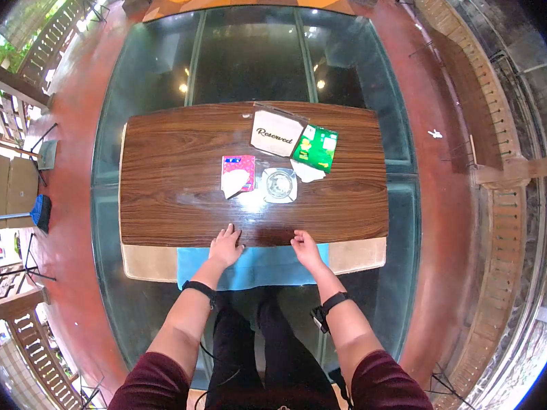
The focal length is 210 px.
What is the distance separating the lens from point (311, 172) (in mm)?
667

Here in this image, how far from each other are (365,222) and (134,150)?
856 mm

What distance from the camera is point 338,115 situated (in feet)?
2.195

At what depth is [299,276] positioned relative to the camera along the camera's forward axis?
0.966 meters

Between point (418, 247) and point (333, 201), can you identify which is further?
point (418, 247)

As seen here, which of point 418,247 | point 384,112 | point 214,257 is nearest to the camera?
point 214,257

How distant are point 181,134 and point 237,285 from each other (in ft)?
2.368

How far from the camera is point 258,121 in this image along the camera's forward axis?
533 mm

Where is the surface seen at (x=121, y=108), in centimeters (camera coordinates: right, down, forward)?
(-110.8, -71.0, 111.2)

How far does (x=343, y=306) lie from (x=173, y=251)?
94.4 cm

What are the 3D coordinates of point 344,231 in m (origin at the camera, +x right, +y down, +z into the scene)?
(0.238, 0.090, 0.670)

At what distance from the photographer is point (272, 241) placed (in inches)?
26.29

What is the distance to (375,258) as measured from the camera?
3.561 ft

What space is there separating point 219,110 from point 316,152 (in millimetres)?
371

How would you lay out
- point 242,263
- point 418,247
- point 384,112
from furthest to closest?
1. point 384,112
2. point 418,247
3. point 242,263

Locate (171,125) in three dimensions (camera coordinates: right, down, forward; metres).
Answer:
(-0.358, -0.282, 0.639)

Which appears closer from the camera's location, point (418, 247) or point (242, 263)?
point (242, 263)

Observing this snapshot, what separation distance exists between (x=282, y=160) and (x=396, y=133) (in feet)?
3.396

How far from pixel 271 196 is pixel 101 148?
3.868 feet

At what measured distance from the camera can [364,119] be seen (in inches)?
26.45

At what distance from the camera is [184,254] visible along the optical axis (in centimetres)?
90.7

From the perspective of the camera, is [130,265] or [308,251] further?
[130,265]

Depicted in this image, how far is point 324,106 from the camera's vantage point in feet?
2.199
